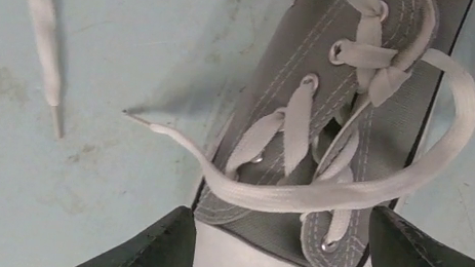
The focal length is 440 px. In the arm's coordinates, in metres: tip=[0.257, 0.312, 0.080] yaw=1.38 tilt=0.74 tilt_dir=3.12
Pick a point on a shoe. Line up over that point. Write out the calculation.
Shoe: at (315, 158)
Going straight down, the gripper lands at: (286, 205)
Gap right in the picture ≈ 0.011 m
Gap up in the picture ≈ 0.018 m
Picture right, in the arm's axes = (cos(yaw), sin(yaw)) = (cos(1.38), sin(1.38)) = (0.190, 0.982)
Picture up, in the arm's axes = (-sin(yaw), cos(yaw)) = (-0.982, 0.190)
Move = gap right × picture right + gap up × picture up = 0.011 × (0.190, 0.982) + 0.018 × (-0.982, 0.190) = (-0.016, 0.014) m
New position = tip + move = (0.257, 0.312) + (-0.016, 0.014) = (0.241, 0.326) m
Distance to move = √((-0.016)² + 0.014²) = 0.021 m
Already lined up (within 0.02 m)? 0.021 ≥ 0.02, so no
